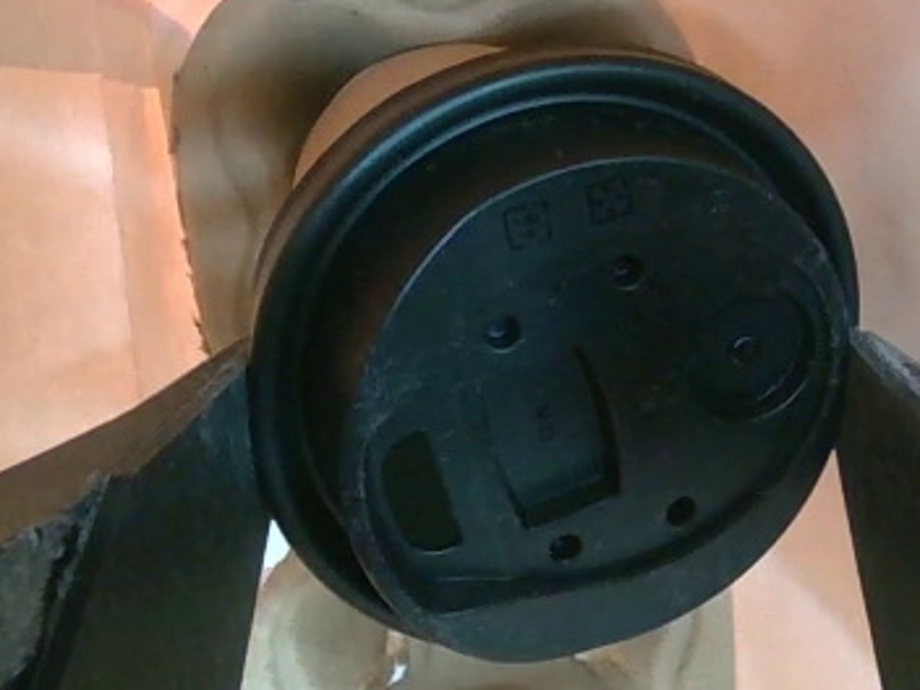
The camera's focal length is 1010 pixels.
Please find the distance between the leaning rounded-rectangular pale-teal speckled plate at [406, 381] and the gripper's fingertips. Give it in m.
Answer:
leaning rounded-rectangular pale-teal speckled plate not visible
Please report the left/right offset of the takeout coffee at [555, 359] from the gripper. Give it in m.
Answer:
left: 0.001 meters
